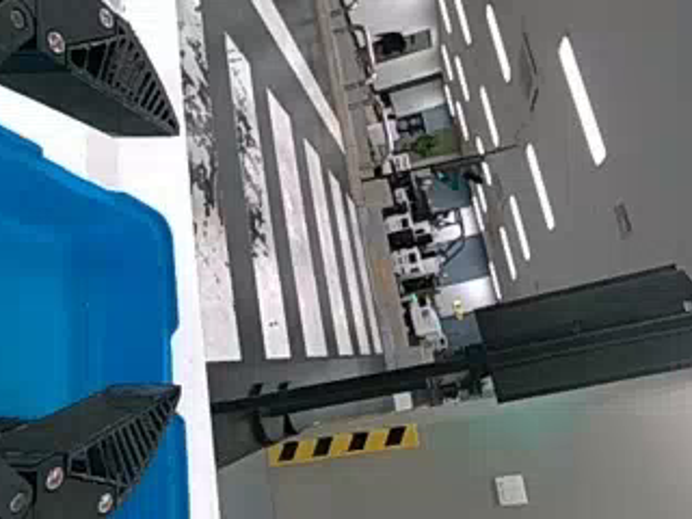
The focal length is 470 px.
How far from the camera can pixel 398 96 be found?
8.903 metres

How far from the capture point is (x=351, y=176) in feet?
23.469

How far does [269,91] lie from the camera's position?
3976 millimetres

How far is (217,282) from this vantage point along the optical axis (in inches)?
92.88

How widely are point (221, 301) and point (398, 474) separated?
47.89 inches

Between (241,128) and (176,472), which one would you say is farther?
(241,128)

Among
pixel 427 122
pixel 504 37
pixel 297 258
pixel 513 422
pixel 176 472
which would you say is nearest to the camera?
pixel 176 472

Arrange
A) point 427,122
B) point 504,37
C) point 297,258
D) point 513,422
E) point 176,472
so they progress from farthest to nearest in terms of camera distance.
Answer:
1. point 427,122
2. point 504,37
3. point 297,258
4. point 513,422
5. point 176,472

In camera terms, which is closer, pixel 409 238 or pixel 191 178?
pixel 191 178

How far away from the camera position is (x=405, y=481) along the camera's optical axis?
7.452ft

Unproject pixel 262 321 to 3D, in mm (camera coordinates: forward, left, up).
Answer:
(2794, 494, -366)

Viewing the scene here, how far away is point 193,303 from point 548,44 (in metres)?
5.546

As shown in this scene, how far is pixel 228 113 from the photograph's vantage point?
296.7 cm

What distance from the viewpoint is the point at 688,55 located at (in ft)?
9.207

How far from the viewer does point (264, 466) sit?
2393 millimetres

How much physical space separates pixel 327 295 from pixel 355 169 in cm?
334.2

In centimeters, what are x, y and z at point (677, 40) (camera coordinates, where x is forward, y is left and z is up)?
(287.2, -205.5, 136.1)

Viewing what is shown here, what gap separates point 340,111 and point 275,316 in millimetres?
5016

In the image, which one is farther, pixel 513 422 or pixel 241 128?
pixel 241 128

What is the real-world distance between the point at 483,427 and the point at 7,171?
88.92 inches

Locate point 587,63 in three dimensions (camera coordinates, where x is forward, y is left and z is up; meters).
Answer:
(4.199, -2.177, 1.770)

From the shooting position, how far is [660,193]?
11.264ft

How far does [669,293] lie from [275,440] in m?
1.961
